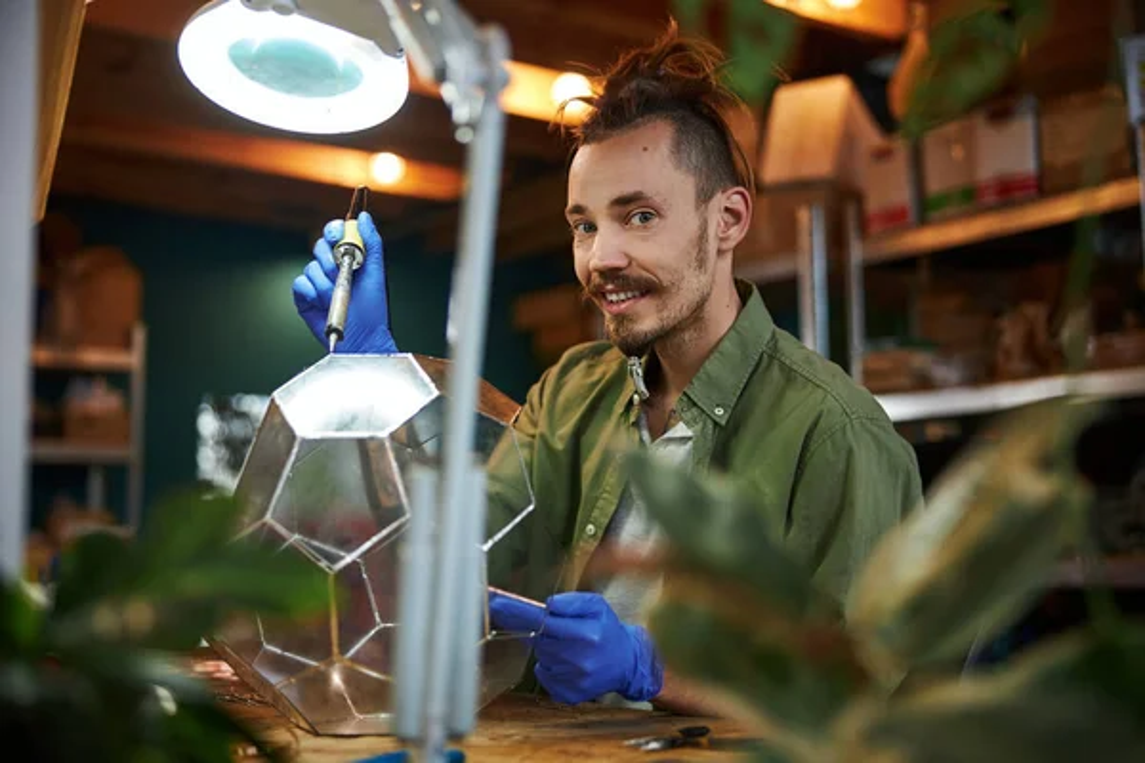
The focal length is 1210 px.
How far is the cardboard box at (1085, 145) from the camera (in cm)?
302.7
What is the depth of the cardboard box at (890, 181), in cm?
353.3
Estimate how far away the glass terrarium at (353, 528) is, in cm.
87.5
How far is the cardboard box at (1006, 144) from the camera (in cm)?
319.5
